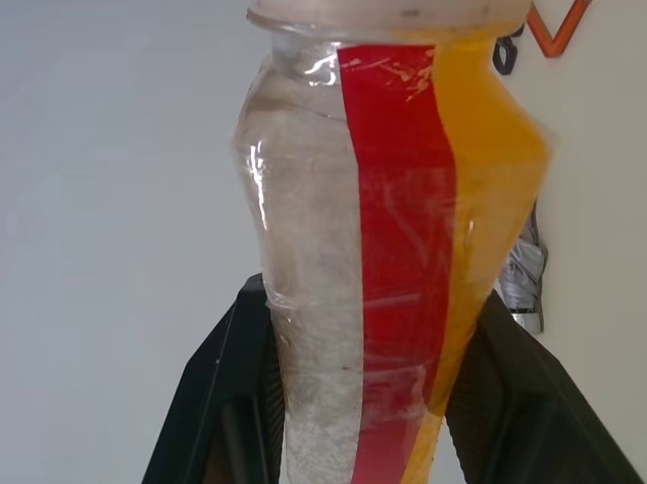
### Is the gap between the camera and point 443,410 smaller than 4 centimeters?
No

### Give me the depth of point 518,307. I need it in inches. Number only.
17.7

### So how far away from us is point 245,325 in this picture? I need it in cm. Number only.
6.7

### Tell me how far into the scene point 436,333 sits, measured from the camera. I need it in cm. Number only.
6.4

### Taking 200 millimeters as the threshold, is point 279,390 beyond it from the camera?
No

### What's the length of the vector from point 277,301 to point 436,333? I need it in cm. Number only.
2.6

